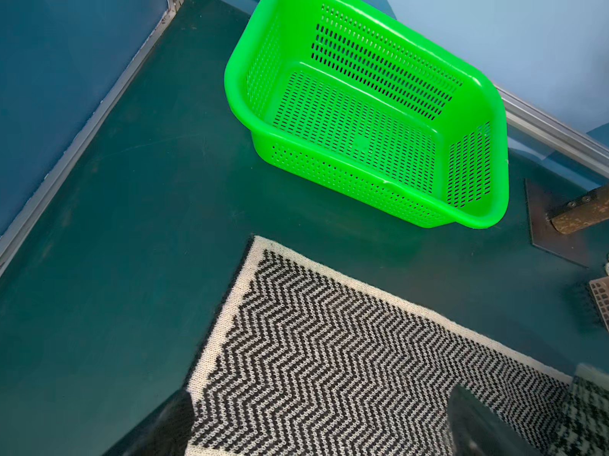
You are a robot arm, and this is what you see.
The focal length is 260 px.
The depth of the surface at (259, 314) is 29.2 centimeters.
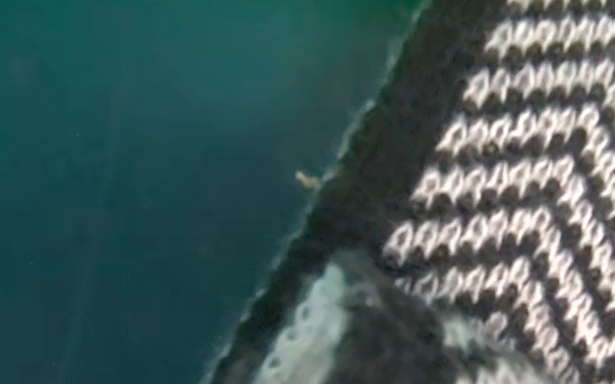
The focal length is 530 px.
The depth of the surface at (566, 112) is 9.6 centimeters.
